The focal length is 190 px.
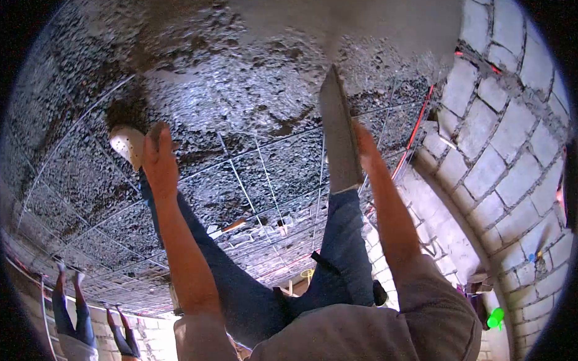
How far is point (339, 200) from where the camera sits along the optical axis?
727 millimetres

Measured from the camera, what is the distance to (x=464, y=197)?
3.139 ft

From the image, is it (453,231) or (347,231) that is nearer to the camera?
(347,231)

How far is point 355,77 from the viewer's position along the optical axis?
61.2cm

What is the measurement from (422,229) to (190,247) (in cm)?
183.5

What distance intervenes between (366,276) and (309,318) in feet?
1.036

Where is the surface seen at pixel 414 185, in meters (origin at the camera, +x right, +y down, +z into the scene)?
(1.056, 0.032, 1.356)

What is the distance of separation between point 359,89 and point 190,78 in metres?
0.632

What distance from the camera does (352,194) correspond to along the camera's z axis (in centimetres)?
74.6

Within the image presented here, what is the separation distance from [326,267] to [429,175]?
1.259 meters

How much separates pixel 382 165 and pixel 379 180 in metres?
0.035

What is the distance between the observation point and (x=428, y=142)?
3.714ft

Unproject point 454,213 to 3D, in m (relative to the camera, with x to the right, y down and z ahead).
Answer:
(1.384, 0.260, 1.121)

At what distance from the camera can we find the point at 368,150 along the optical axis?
1.320 feet

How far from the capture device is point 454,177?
3.253ft

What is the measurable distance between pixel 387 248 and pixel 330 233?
29.2cm

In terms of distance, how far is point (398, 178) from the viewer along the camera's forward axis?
146.3cm

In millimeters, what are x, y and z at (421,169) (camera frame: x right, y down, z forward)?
(1065, -92, 1258)

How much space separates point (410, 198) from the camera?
1.527 m
